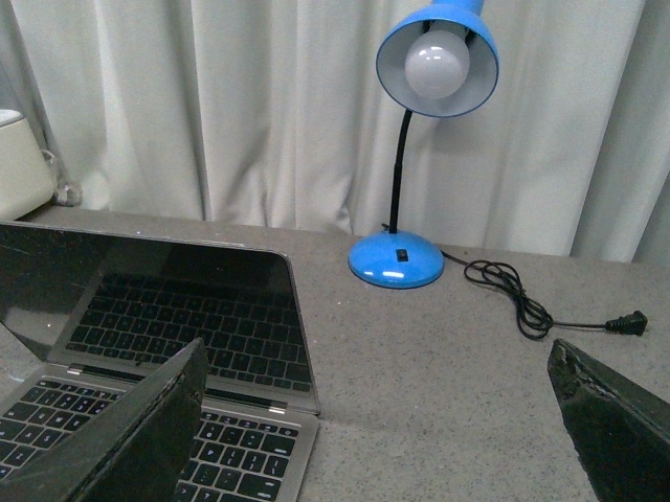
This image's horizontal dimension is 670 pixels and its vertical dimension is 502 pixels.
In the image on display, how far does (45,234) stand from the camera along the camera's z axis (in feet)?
0.884

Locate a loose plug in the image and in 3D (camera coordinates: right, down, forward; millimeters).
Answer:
(628,325), at (343, 82, 483)

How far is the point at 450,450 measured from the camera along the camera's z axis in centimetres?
36.2

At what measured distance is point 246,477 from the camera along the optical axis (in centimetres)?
32.9

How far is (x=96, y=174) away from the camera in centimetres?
81.1

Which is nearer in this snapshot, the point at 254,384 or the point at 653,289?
the point at 254,384

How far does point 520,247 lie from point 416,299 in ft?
0.752

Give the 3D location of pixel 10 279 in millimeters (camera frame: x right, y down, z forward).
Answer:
(-248, 18, 315)

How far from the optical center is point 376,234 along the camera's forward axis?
647mm

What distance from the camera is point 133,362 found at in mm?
380

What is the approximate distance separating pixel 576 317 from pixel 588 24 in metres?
0.354

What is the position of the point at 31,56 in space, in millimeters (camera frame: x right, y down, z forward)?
(-508, -334, 692)

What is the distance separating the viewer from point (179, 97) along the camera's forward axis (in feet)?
2.114

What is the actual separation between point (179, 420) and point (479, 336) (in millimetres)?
453

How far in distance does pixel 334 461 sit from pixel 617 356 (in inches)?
13.23

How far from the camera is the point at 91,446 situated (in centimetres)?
6.5

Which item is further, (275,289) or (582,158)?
(582,158)

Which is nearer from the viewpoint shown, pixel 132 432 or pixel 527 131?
pixel 132 432
